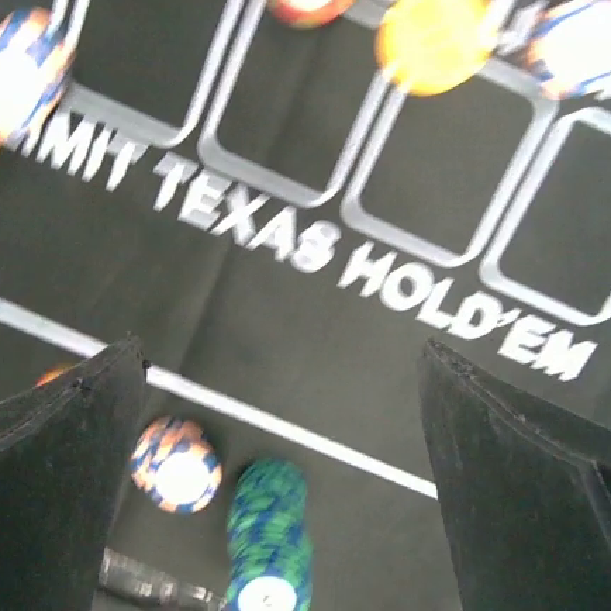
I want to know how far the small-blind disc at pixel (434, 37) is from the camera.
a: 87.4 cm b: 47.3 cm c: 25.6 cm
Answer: c: 25.6 cm
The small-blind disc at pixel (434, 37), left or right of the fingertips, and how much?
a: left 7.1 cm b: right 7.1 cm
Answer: b: right 7.1 cm
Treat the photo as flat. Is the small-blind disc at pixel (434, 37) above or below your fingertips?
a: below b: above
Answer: b: above
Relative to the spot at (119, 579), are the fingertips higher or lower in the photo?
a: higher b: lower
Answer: a: higher
